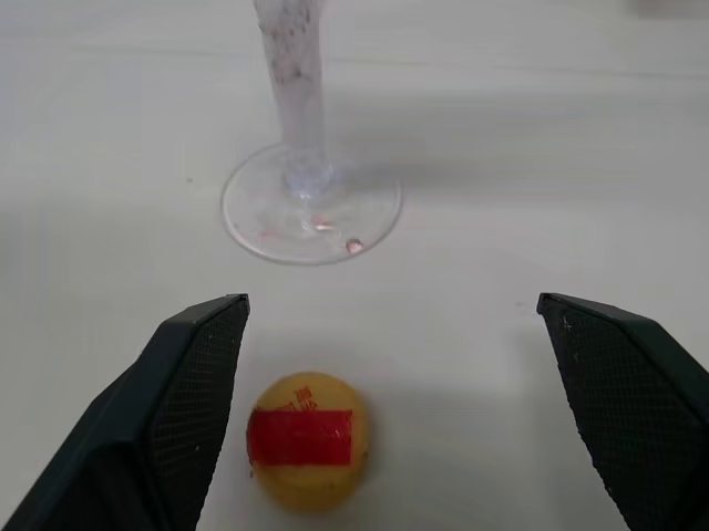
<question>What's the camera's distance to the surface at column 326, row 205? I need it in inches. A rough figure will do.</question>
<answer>Roughly 7 inches.</answer>
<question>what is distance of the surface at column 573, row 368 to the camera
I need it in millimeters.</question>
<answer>Roughly 88 millimeters.</answer>
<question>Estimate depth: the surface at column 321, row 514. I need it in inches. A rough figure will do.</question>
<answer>Roughly 4 inches.</answer>
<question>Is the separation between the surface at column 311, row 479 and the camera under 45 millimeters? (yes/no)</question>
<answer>No.</answer>
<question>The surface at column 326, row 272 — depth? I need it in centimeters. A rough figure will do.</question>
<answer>Roughly 17 centimeters.</answer>
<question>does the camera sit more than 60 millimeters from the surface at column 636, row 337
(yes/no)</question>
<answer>Yes.</answer>
